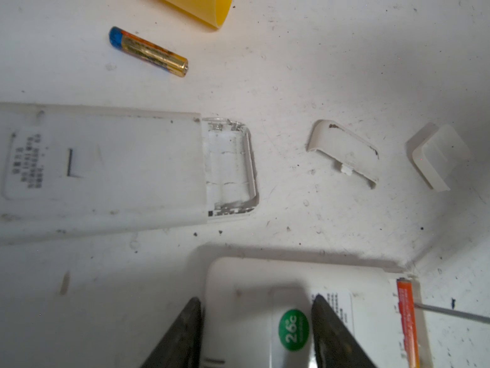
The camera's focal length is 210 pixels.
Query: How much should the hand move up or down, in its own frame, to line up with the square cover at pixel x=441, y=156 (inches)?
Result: up: 1.1 inches
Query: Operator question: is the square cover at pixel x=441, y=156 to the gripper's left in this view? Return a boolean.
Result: false
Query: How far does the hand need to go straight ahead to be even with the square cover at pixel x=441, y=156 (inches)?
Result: about 3.9 inches
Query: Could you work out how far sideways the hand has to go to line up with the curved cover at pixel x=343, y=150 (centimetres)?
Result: right: 6.0 centimetres
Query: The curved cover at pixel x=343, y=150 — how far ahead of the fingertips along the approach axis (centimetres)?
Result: about 7.2 centimetres
